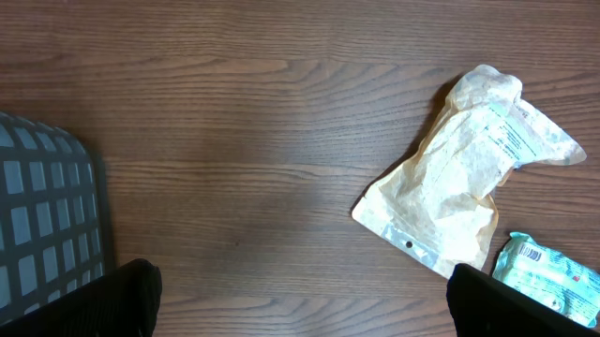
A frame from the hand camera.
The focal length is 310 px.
Along the gripper's pointing direction, how far is the fingertip plane from the beige pouch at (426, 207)? Answer: 0.209 meters more.
Left or right of the claw is the beige pouch? Answer: It's right for the beige pouch.
